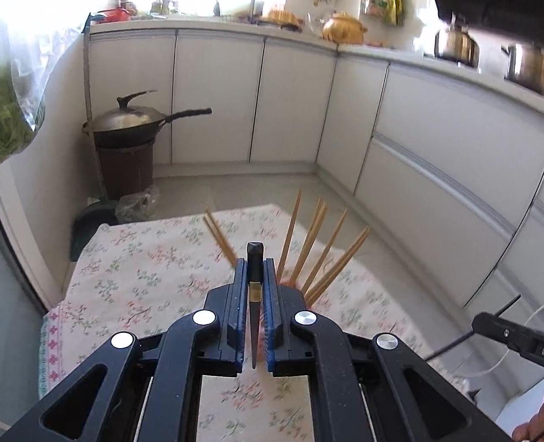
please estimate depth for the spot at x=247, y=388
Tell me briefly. Estimated at 30.8 cm.
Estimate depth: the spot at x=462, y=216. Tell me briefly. Depth: 68.3 cm.
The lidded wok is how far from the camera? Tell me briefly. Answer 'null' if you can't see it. About 74.8 cm.
